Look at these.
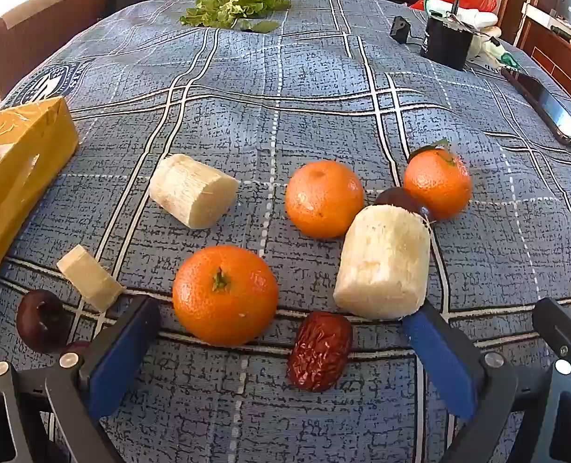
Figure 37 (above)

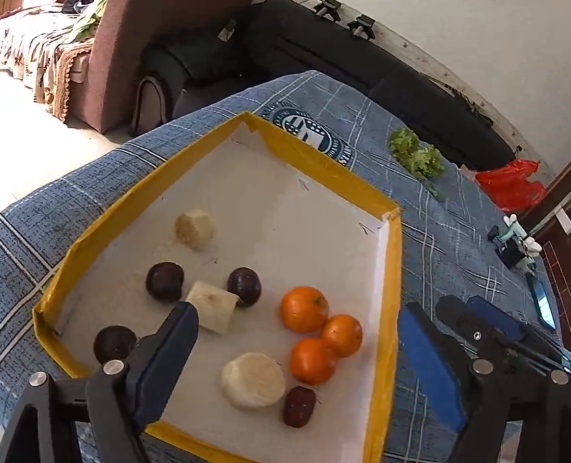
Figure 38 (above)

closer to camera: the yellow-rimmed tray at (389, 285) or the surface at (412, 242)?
yellow-rimmed tray at (389, 285)

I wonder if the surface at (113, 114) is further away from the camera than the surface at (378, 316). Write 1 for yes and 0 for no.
1

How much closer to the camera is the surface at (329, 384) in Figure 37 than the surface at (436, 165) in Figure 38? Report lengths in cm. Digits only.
48.3

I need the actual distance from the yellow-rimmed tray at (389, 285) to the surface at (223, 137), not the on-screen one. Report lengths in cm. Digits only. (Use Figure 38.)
23.7

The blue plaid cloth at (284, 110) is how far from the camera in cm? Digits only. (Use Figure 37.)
18.4

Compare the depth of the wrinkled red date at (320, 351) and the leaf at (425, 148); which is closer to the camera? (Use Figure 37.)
wrinkled red date

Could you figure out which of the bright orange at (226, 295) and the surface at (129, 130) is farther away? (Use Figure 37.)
surface at (129, 130)

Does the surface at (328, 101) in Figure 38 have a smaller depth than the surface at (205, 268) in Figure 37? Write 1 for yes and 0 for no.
0

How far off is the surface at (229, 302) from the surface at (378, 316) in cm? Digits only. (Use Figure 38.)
15.2

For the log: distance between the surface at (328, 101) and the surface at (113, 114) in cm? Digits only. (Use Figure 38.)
116.3

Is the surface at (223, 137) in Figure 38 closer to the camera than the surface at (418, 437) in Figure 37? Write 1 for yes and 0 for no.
0

